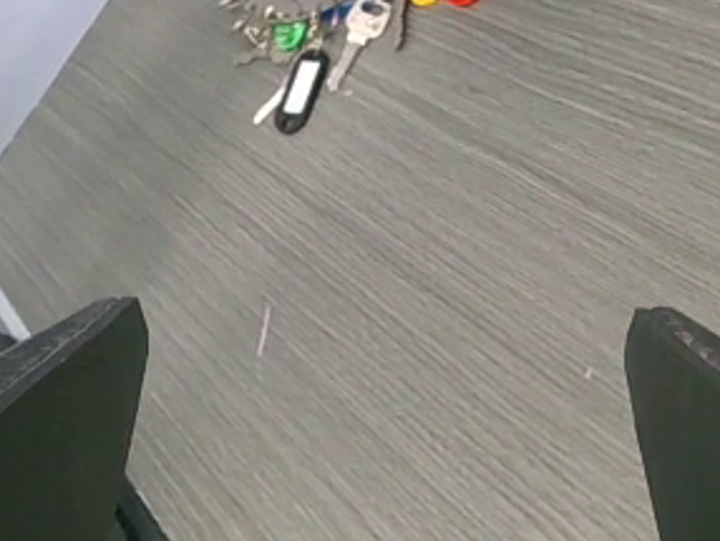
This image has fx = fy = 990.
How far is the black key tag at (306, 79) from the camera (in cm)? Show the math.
True size ≈ 4.7 cm
Edges: (288, 132), (317, 49)
Size in pixels = sqrt((317 - 288)^2 + (132 - 49)^2) = 88 px
Distance from the camera = focal length * true size / size in pixels = 990 * 4.7 / 88 = 52.9 cm
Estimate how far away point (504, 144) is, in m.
0.422
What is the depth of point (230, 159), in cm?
52.8
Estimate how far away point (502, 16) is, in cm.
45.2
